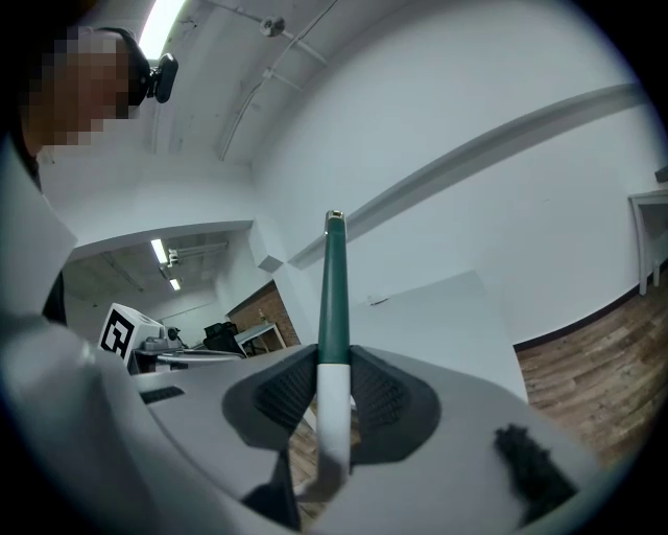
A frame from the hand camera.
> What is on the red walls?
The walls are white, not red; a grey ledge runs along one.
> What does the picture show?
A fisheye view from a gripper holding a green and white stick-like object in a white-walled room with a wood-look floor, with a person with a blurred face at the upper left.
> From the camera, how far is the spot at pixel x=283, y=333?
roughly 2.59m
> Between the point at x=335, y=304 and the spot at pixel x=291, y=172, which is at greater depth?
the spot at pixel x=291, y=172
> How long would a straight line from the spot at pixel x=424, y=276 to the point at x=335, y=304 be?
roughly 1.15m
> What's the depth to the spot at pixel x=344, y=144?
roughly 1.11m
